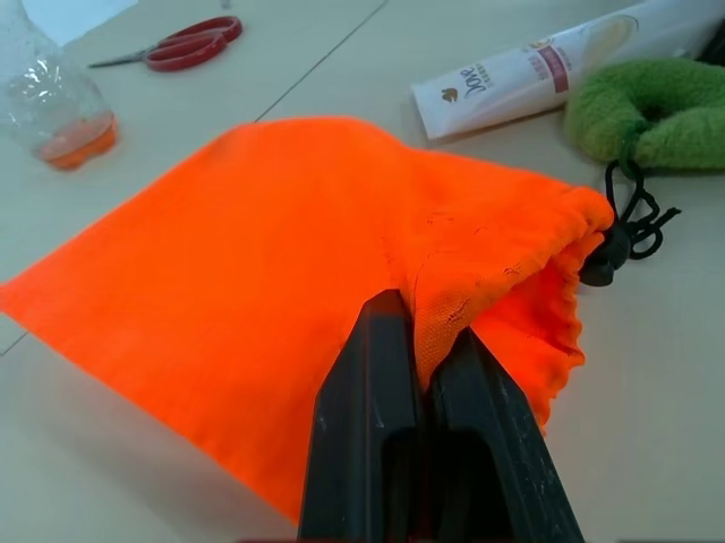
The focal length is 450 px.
Q1. Camera-to-surface at (610,164) range?
A1. About 18.2 cm

Q2. Camera-to-surface at (177,72) range?
A2. About 38.0 cm

Q3. At what distance from the camera does the surface at (45,282) appear?
A3. About 18.3 cm

Q4. What's the distance from my viewpoint to the surface at (122,60)?
A4. About 42.9 cm

Q5. Between the surface at (0,229) and the surface at (555,195), which is further from where the shot was taken?
A5. The surface at (0,229)

